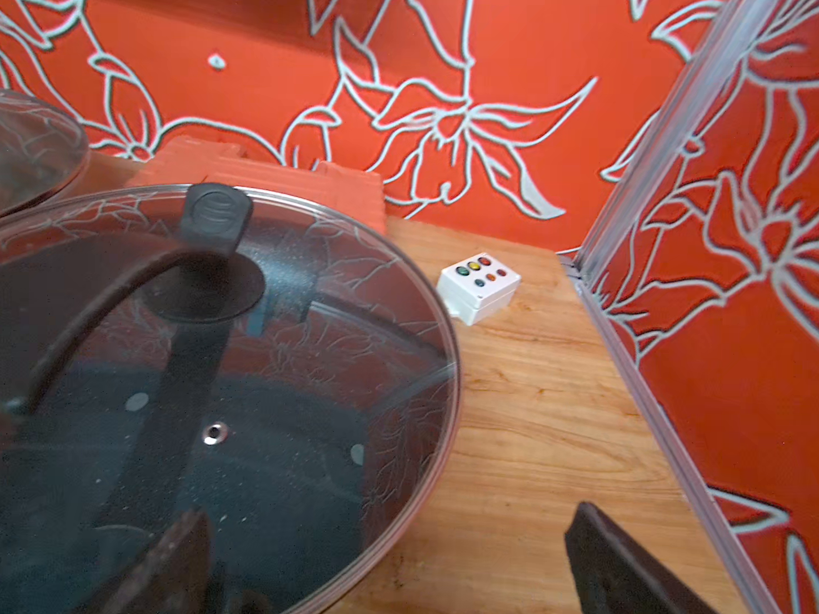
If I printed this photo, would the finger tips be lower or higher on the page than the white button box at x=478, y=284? lower
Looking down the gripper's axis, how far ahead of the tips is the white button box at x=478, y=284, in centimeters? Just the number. 31.3
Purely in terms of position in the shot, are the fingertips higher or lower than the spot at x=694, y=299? lower
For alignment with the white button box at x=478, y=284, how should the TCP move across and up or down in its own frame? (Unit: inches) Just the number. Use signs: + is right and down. +3.6, +2.7
